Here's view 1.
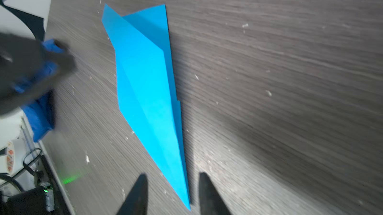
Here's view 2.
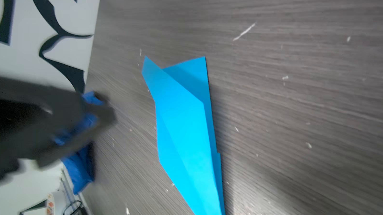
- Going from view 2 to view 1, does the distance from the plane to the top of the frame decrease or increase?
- Decrease.
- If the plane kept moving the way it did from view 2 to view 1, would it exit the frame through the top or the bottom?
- The top.
